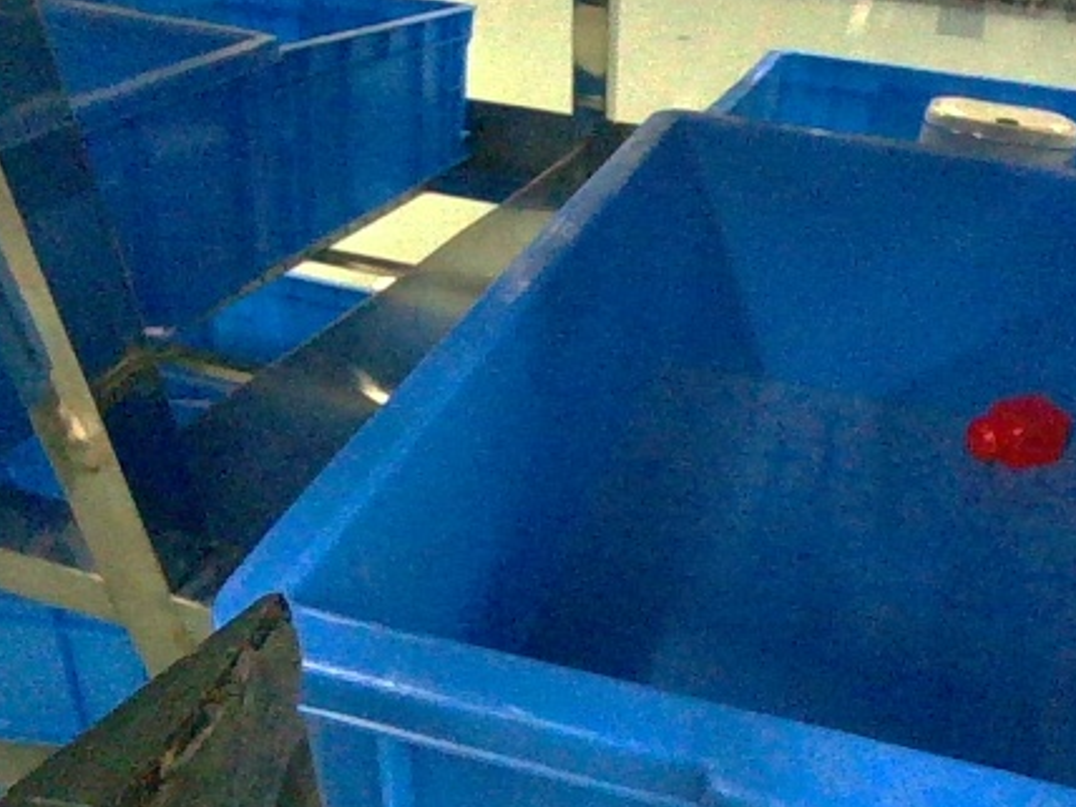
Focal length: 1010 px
camera proximity the deep blue bin @ (x=712, y=780) vs the red block @ (x=1024, y=431)	deep blue bin
width (the red block @ (x=1024, y=431)) (centimetres)	6.3
